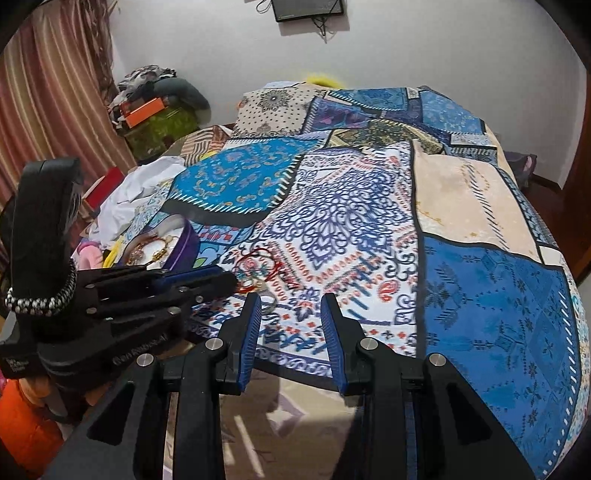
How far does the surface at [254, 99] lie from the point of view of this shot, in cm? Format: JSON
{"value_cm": 60.9}
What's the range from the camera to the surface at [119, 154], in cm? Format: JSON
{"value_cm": 132.2}
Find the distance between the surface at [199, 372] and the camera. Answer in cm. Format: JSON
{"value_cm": 6.1}
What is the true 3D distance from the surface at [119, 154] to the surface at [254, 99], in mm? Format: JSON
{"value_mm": 1456}
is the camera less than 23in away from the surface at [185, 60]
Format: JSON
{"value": false}
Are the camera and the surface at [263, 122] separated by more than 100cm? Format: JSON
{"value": false}
